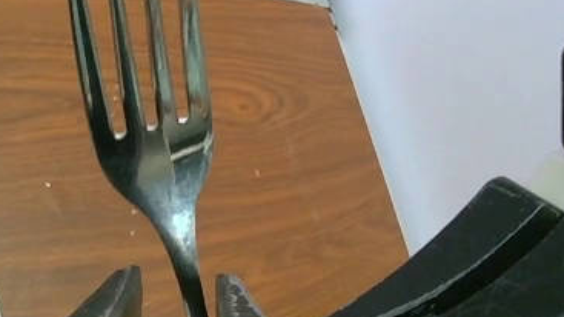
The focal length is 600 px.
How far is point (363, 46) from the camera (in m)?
0.919
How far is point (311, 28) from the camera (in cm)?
83.0
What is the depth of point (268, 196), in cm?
65.8
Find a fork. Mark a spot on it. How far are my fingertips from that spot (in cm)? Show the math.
Where the fingertips would meet: pixel (176, 284), depth ≈ 14.8 cm
Fork: pixel (157, 165), depth ≈ 12.8 cm
Forward = object depth - fingertip depth = 12.8 - 14.8 = -2.0 cm
Right of the fingertips ≈ -0.3 cm
Down from the fingertips ≈ -2.9 cm
Total distance = sqrt(forward^2 + right^2 + down^2) = sqrt((-2.0)^2 + (-0.3)^2 + (-2.9)^2) = 3.5 cm
